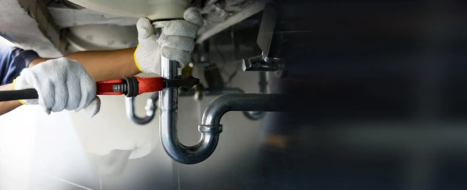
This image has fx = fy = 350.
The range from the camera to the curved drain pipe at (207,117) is 28.2 inches.
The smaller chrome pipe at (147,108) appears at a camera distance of 47.4 inches.
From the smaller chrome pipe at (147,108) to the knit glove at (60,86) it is 23.0 inches.
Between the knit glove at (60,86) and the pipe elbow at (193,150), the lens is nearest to the knit glove.
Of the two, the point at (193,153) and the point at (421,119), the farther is the point at (193,153).
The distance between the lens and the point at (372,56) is 15.8 inches.
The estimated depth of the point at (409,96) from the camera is 14.9 inches.
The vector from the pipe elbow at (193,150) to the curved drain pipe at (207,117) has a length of 3.2 inches.
